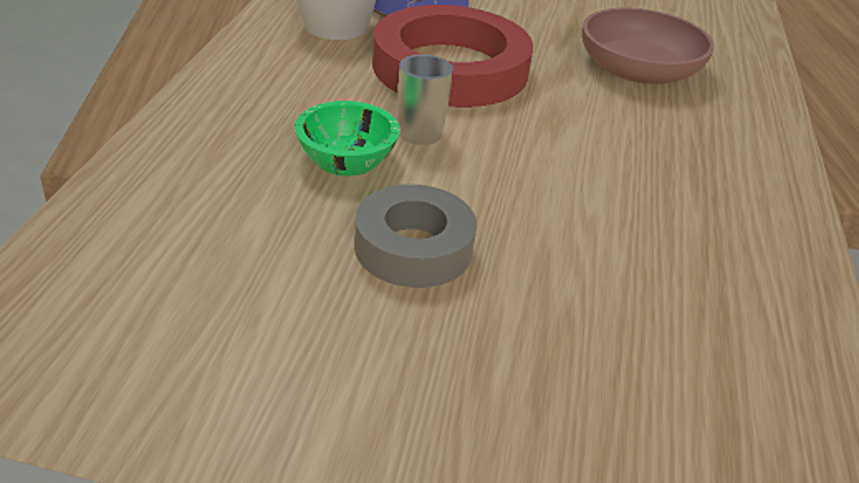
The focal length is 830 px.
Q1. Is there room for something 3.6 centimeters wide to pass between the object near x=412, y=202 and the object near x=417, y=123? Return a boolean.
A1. True

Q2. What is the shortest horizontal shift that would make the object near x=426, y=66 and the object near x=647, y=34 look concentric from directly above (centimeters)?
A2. 20.1

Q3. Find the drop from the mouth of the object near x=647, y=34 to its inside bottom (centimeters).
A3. 2.0

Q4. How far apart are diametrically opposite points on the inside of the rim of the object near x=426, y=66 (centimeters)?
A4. 2.7

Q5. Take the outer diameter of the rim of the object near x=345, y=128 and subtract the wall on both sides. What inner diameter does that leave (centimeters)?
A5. 5.2

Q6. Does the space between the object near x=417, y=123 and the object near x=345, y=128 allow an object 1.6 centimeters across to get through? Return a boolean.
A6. False

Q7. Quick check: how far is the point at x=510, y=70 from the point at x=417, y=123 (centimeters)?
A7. 9.0

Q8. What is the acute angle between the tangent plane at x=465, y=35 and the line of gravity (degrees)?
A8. 0

